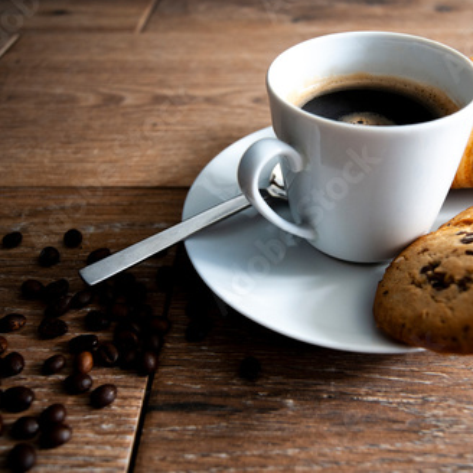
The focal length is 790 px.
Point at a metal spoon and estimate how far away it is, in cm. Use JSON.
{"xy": [176, 232], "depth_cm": 34.3}
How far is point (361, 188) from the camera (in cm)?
31.7
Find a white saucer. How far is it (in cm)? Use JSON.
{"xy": [289, 267], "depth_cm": 33.7}
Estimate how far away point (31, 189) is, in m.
0.422
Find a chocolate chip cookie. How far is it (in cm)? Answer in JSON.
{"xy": [470, 286], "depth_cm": 28.9}
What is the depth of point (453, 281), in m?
0.295
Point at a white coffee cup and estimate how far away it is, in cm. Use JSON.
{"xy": [359, 159], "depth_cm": 30.7}
